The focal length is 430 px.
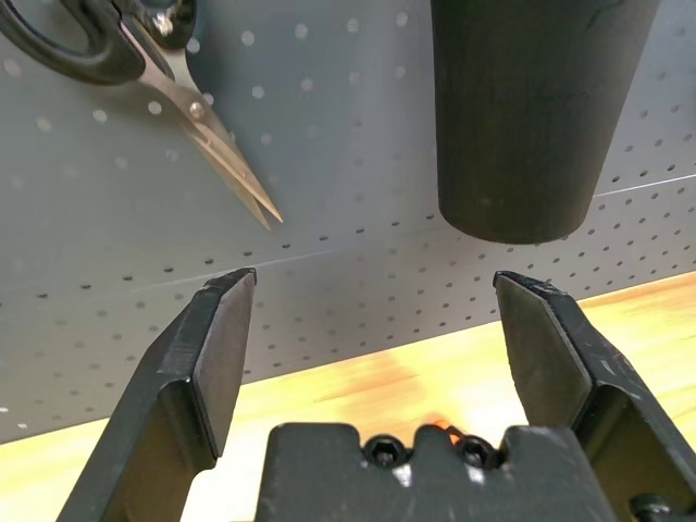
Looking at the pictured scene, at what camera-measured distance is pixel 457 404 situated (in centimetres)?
32.8

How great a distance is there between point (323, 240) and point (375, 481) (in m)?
0.22

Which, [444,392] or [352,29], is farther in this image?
[444,392]

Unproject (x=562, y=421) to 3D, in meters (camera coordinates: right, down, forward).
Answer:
(0.043, 0.032, 0.085)

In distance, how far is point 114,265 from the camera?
246 millimetres

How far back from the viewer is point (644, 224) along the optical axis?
1.126 feet

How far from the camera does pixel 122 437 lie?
68 millimetres

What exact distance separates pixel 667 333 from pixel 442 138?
1.063 feet

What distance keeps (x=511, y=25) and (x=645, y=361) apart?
0.33 m

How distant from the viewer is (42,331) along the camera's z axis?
0.26 m

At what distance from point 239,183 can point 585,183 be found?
0.15m

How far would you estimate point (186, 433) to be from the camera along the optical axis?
0.08m

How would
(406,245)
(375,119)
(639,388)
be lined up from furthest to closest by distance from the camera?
(406,245)
(375,119)
(639,388)

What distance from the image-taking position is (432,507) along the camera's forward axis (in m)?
0.05

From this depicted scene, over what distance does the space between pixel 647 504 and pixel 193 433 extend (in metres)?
0.08

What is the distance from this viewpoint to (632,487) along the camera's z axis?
7.1cm

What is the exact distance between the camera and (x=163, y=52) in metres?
0.15

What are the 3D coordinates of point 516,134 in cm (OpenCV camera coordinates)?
(5.5, -4.2, 13.9)

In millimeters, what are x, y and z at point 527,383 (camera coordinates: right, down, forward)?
(43, 29, 100)

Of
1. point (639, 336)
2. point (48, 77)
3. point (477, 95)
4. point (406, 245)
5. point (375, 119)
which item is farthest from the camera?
point (639, 336)

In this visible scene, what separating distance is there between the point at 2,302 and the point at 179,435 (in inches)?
9.04

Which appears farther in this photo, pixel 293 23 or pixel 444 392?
pixel 444 392

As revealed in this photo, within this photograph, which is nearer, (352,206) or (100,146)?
(100,146)
